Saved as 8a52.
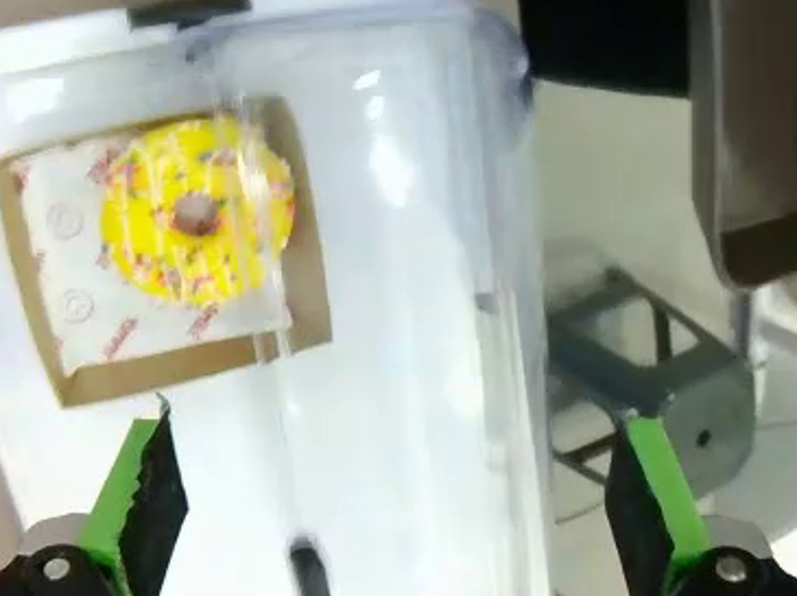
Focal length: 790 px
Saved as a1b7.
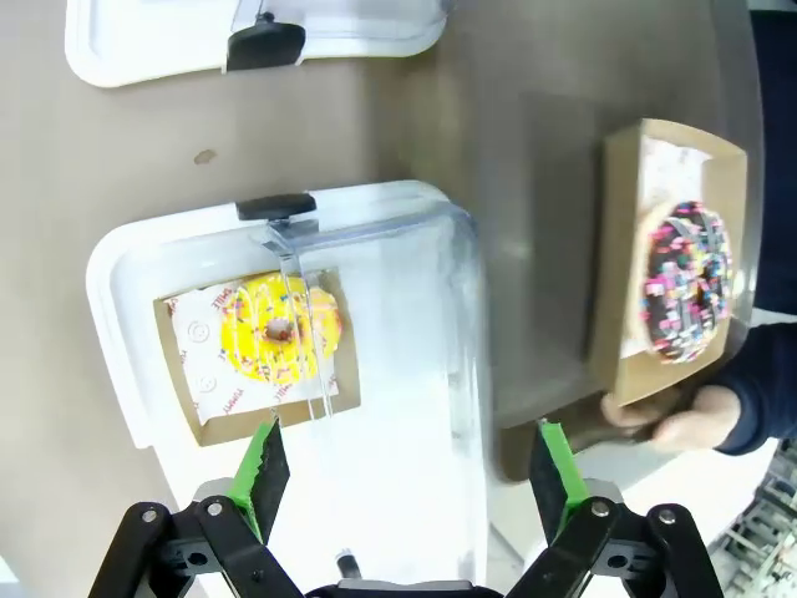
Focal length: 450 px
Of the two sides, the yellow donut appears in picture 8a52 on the left.
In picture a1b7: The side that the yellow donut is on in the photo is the left.
